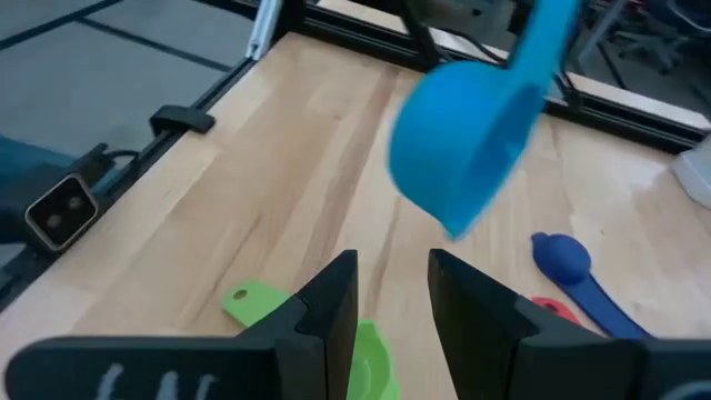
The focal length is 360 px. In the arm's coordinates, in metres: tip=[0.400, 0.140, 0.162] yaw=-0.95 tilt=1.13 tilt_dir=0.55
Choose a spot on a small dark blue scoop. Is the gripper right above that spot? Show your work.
Small dark blue scoop: pixel (561, 256)
Where the gripper would land: below the image
Gap right in the image ≈ 0.201 m
Gap up in the image ≈ 0.130 m
Image right, in the arm's axes = (cos(yaw), sin(yaw)) = (cos(-0.95), sin(-0.95)) = (0.582, -0.813)
Image up, in the arm's axes = (-sin(yaw), cos(yaw)) = (0.813, 0.582)
Move = gap right × image right + gap up × image up = 0.201 × (0.582, -0.813) + 0.130 × (0.813, 0.582) = (0.223, -0.088) m
Target = tip + move = (0.400, 0.140) + (0.223, -0.088) = (0.623, 0.052) m
Length of the move = √(0.223² + (-0.088)²) = 0.240 m
Lined up (within 0.02 m)? 0.240 ≥ 0.02, so no
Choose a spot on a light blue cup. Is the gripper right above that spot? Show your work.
Light blue cup: pixel (472, 107)
Where the gripper would land: below the image
Gap right in the image ≈ 0.028 m
Gap up in the image ≈ 0.054 m
Image right, in the arm's axes = (cos(yaw), sin(yaw)) = (cos(-0.95), sin(-0.95)) = (0.582, -0.813)
Image up, in the arm's axes = (-sin(yaw), cos(yaw)) = (0.813, 0.582)
Move = gap right × image right + gap up × image up = 0.028 × (0.582, -0.813) + 0.054 × (0.813, 0.582) = (0.060, 0.009) m
Target = tip + move = (0.400, 0.140) + (0.060, 0.009) = (0.460, 0.149) m
Length of the move = √(0.060² + 0.009²) = 0.061 m
Lined up (within 0.02 m)? 0.061 ≥ 0.02, so no
